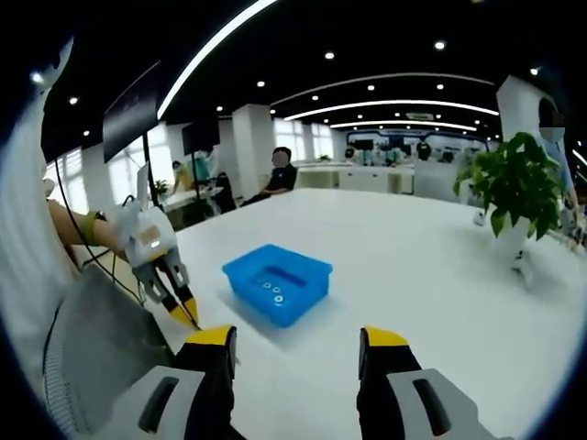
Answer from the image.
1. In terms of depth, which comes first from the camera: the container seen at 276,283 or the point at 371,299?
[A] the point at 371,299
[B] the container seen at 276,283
A
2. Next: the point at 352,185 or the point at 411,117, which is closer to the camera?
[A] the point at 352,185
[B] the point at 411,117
A
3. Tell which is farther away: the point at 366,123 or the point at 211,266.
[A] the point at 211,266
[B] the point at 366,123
B
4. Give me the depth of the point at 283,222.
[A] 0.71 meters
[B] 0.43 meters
A
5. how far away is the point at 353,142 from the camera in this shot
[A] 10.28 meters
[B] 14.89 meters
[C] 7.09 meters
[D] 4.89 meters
D
